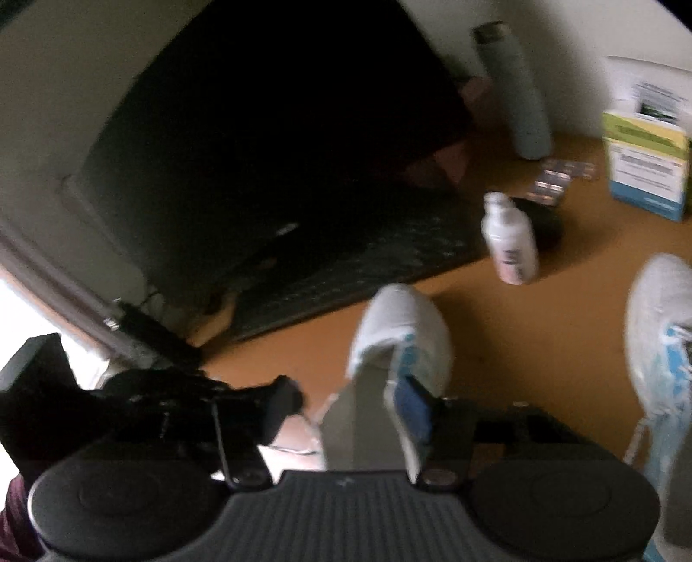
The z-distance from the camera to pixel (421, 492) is 2.0 inches.
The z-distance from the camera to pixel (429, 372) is 10.1 inches.
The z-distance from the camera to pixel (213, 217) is 16.1 inches.
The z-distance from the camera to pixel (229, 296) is 26.6 inches.
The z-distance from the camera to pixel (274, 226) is 16.4 inches.
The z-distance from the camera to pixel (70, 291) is 22.0 inches.
